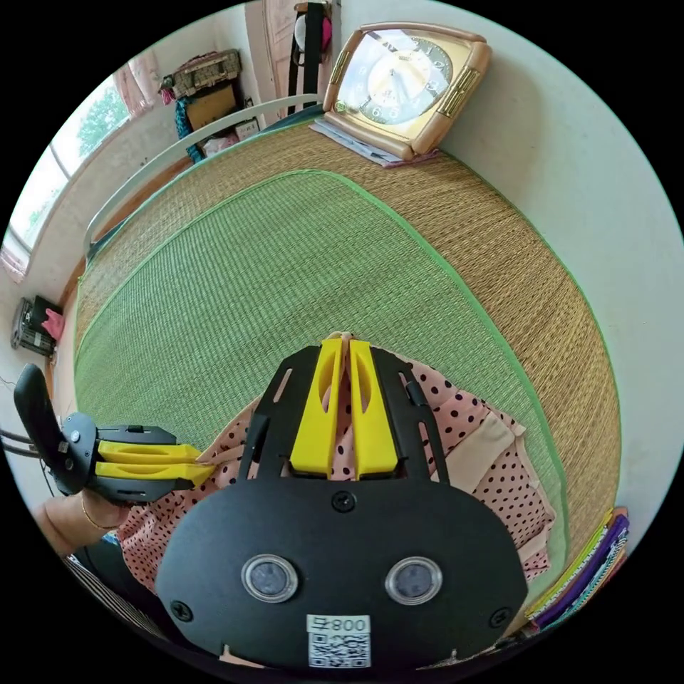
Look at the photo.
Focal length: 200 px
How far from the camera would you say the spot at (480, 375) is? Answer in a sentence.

Seen from the camera, the spot at (480, 375) lies at a depth of 8 inches.

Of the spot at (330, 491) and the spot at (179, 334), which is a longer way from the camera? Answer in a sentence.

Of the spot at (330, 491) and the spot at (179, 334), the more distant from the viewpoint is the spot at (179, 334).

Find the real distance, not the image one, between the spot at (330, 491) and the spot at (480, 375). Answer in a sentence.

The 3D distance between the spot at (330, 491) and the spot at (480, 375) comes to 8 inches.

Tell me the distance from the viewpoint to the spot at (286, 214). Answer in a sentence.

In this image, the depth of the spot at (286, 214) is roughly 10 inches.

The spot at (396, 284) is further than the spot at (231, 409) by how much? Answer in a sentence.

With the spot at (231, 409) set to zero depth, the spot at (396, 284) sits at 1 inch.

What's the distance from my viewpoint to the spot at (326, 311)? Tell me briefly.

The spot at (326, 311) is at a depth of 8 inches.

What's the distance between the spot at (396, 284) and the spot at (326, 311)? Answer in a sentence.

distance from the spot at (396, 284) to the spot at (326, 311) is roughly 3 inches

